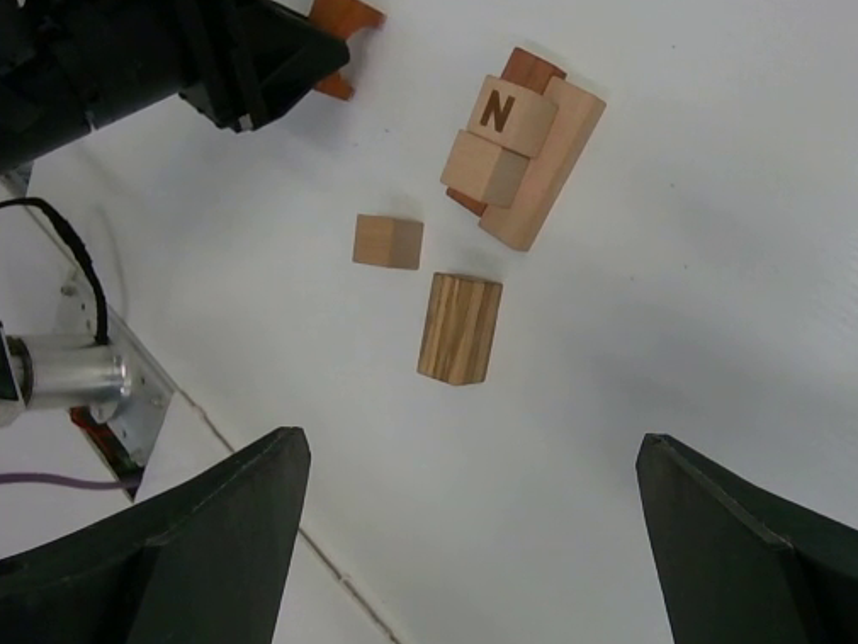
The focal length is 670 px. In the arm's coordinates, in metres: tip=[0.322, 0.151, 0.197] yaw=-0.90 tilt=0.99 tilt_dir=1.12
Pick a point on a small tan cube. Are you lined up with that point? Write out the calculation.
Small tan cube: at (386, 242)
Going straight down, the gripper lands at: (708, 395)
Offset right in the image ≈ -0.179 m
Offset up in the image ≈ 0.087 m
Image right, in the arm's axes = (cos(yaw), sin(yaw)) = (cos(-0.90), sin(-0.90)) = (0.622, -0.783)
Image up, in the arm's axes = (-sin(yaw), cos(yaw)) = (0.783, 0.622)
Move = offset right × image right + offset up × image up = -0.179 × (0.622, -0.783) + 0.087 × (0.783, 0.622) = (-0.043, 0.194) m
New position = tip + move = (0.322, 0.151) + (-0.043, 0.194) = (0.279, 0.345) m
Distance to move = √((-0.043)² + 0.194²) = 0.199 m
Lined up (within 0.02 m)? 0.199 ≥ 0.02, so no
